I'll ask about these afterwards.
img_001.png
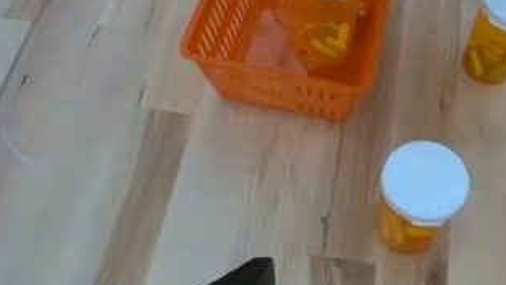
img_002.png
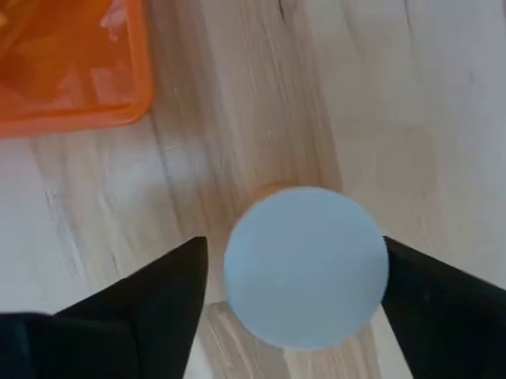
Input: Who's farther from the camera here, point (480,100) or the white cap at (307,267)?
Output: It would be point (480,100).
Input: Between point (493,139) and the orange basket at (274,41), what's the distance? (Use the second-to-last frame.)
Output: It's about 7 inches.
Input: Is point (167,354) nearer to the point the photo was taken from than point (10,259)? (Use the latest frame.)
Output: yep
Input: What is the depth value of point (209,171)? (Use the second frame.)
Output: About 6 inches from the camera.
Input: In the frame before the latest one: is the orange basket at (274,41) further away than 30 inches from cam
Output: nope
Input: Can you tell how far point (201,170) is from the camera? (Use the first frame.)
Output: Estimated at 14 inches.
